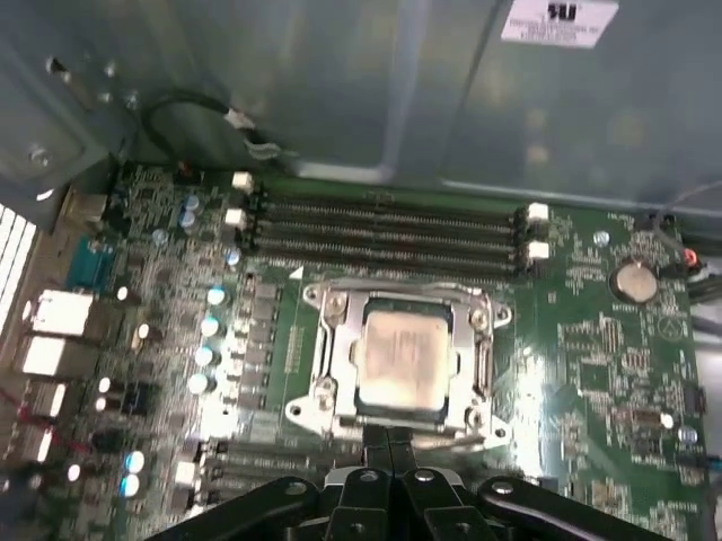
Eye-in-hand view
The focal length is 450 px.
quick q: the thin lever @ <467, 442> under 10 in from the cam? Yes
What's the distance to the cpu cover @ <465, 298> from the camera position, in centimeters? 21.8 cm
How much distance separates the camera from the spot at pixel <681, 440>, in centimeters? 20.4 cm
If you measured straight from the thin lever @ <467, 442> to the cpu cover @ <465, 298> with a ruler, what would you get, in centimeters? 6.7 cm
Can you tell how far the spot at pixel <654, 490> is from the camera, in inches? 7.8 in
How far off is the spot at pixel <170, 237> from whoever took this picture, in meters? 0.229 m
